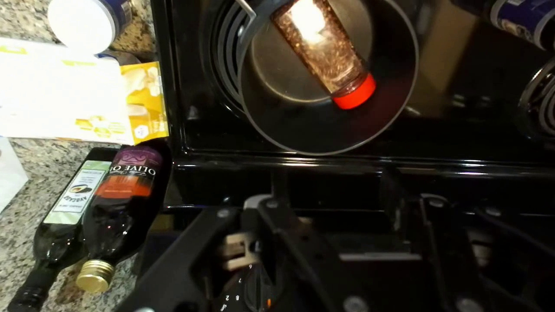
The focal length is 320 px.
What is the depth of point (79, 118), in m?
0.454
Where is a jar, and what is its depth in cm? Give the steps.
Pixel: (305, 20)
Endpoints: (306, 66), (348, 36)
Size in the image = sqrt((348 - 306)**2 + (66 - 36)**2) = 52 px
Actual size ~ 5.6 cm
Depth = focal length * actual size / size in the image = 320 * 5.6 / 52 = 34.5 cm
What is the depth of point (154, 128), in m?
0.489
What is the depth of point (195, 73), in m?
0.427
